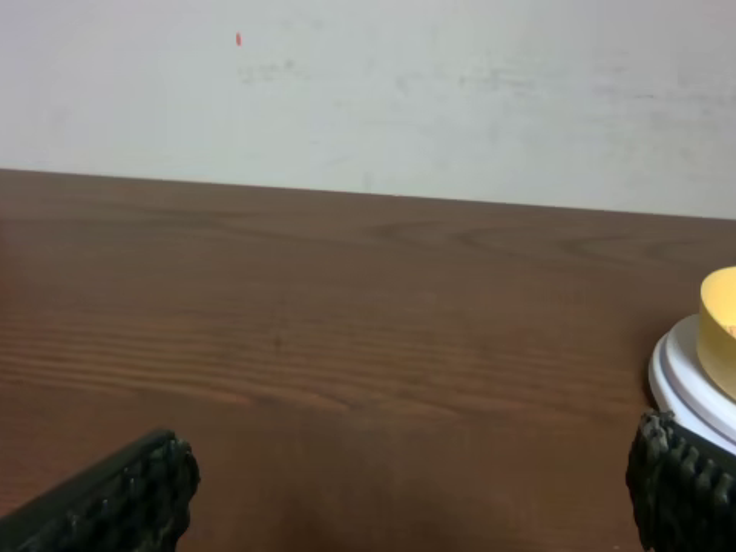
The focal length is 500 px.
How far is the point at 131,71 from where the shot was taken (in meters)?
0.567

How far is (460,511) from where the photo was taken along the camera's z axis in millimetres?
256

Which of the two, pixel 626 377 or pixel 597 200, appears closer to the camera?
pixel 626 377

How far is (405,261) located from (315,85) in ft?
0.755

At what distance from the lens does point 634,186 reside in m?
0.574

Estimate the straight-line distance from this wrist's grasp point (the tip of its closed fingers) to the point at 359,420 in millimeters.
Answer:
221

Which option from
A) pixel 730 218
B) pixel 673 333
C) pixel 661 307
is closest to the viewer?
pixel 673 333

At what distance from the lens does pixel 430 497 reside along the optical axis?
26.3 centimetres

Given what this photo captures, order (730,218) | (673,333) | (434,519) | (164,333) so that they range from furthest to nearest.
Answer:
(730,218) → (164,333) → (673,333) → (434,519)

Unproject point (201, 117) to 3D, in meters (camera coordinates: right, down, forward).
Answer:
(-0.187, -0.181, 0.584)

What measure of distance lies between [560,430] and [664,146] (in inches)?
16.25

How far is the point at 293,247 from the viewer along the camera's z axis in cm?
49.3

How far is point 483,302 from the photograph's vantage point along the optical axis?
419 millimetres

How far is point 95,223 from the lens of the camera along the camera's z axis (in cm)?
52.5

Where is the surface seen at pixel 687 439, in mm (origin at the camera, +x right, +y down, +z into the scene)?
(53, 27, 78)

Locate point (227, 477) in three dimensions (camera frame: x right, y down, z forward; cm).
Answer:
(-7.5, 10.8, 27.4)

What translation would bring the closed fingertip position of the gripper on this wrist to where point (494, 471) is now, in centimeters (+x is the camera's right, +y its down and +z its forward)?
(6.4, 7.7, 18.2)

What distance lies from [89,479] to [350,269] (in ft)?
1.272

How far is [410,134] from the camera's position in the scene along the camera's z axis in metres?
0.569

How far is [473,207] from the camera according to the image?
58.8 cm

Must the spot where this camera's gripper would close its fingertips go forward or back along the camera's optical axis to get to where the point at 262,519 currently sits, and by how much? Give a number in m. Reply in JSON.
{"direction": "forward", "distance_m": 0.159}

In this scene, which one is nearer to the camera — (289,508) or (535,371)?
(289,508)

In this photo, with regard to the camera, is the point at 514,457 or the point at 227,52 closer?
the point at 514,457

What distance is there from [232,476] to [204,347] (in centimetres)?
11.5

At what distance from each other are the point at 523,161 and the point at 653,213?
0.182 meters

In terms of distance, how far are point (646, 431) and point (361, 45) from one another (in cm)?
52.1

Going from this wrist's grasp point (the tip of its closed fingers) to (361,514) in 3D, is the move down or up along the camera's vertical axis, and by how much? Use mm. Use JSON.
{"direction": "down", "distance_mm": 88}
